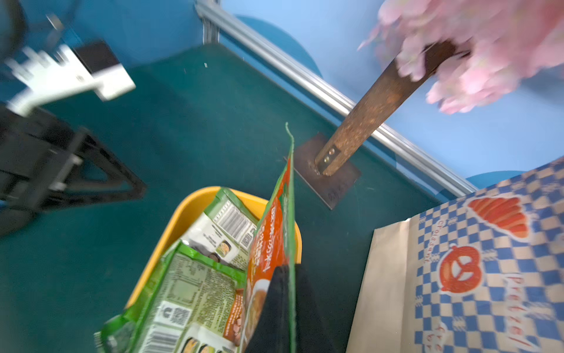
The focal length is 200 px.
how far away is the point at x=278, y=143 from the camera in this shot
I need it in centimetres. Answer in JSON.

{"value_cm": 46.4}

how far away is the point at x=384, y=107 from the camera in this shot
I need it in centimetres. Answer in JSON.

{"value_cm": 30.0}

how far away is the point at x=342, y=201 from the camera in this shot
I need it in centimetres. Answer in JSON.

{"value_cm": 42.7}

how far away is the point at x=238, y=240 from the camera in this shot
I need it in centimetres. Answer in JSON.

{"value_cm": 26.9}

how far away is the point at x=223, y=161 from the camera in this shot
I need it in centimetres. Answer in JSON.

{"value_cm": 38.5}

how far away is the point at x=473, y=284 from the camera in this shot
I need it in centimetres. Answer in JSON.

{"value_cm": 18.9}

